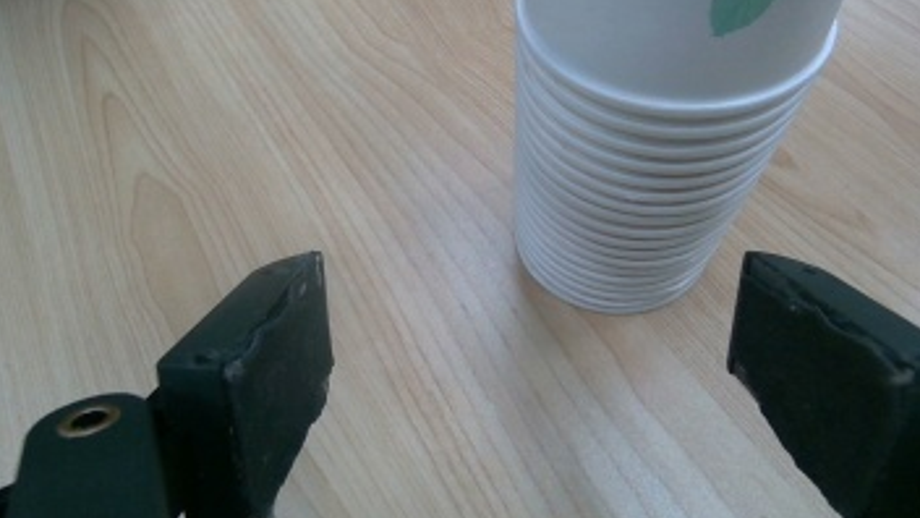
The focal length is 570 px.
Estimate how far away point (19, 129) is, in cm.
25.5
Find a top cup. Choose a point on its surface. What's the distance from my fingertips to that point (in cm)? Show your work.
Where the fingertips would meet: at (529, 289), depth ≈ 11.2 cm
Top cup: at (688, 24), depth ≈ 10.3 cm
Ahead = object depth - fingertip depth = 10.3 - 11.2 = -0.9 cm
Right of the fingertips ≈ 2.8 cm
Down from the fingertips ≈ -4.8 cm
Distance = √(ahead² + right² + down²) = √((-0.9)² + 2.8² + (-4.8)²) = 5.6 cm
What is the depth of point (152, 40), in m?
0.28
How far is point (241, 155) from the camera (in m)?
0.24
